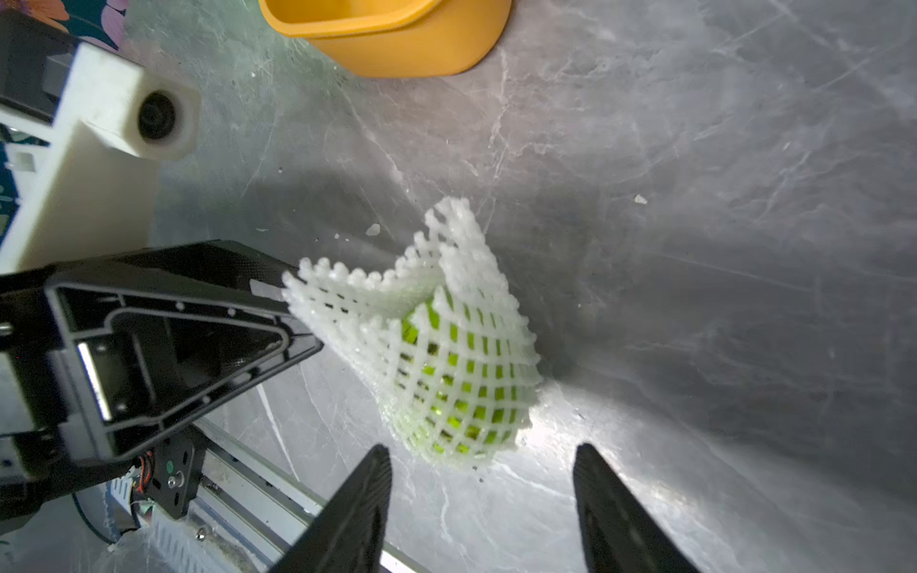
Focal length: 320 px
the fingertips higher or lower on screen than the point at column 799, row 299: Lower
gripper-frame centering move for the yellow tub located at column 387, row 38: Left 4.9 centimetres / up 12.0 centimetres
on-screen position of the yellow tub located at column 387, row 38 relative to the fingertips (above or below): Above
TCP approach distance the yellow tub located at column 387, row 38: 15.1 centimetres
